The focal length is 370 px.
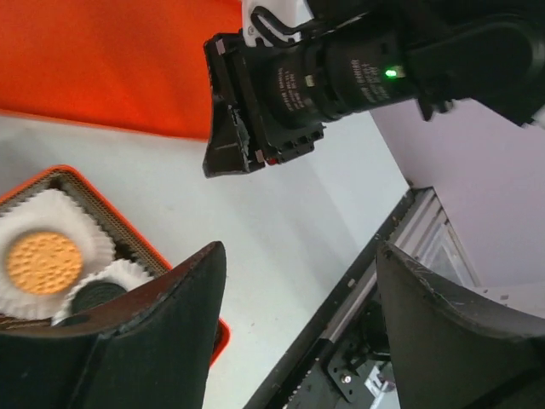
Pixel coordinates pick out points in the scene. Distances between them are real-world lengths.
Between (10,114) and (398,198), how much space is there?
524 millimetres

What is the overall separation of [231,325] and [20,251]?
19.9cm

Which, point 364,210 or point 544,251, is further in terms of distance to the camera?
point 544,251

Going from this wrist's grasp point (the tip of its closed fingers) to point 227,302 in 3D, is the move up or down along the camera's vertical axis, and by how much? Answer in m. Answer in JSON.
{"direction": "down", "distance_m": 0.085}

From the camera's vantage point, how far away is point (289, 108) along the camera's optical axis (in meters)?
0.251

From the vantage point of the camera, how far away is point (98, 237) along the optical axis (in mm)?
316

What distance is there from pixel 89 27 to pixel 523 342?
416 millimetres

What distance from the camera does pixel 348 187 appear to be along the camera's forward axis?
21.09 inches

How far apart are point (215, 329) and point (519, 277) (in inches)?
29.09

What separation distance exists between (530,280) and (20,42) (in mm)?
826

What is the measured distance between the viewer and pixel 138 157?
364 mm

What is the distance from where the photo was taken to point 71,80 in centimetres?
34.1

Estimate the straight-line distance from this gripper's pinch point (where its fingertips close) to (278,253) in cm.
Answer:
29.5

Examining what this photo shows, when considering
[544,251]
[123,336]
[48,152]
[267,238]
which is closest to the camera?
[123,336]

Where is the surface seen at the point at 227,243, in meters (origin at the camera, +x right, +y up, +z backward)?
(-0.048, -0.042, -0.403)

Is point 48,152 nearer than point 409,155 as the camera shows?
Yes

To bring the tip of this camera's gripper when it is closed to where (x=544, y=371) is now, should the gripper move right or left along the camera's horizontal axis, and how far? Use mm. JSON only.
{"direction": "right", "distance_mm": 25}

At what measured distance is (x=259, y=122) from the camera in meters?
0.260

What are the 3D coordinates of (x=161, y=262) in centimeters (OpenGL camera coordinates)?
(-8.9, -4.7, -30.5)

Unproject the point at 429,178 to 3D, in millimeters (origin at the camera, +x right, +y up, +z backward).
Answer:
(301, 50, -675)

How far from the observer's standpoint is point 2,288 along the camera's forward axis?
27.8 centimetres

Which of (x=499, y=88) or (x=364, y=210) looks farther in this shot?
(x=364, y=210)

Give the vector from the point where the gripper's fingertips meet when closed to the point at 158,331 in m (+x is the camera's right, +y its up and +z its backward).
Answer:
(-0.036, -0.010, 0.067)

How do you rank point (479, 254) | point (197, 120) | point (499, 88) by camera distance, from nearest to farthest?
point (499, 88) < point (197, 120) < point (479, 254)

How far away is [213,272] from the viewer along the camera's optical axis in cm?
12.8

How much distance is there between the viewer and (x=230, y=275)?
0.398 m

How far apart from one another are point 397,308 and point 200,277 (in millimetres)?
62
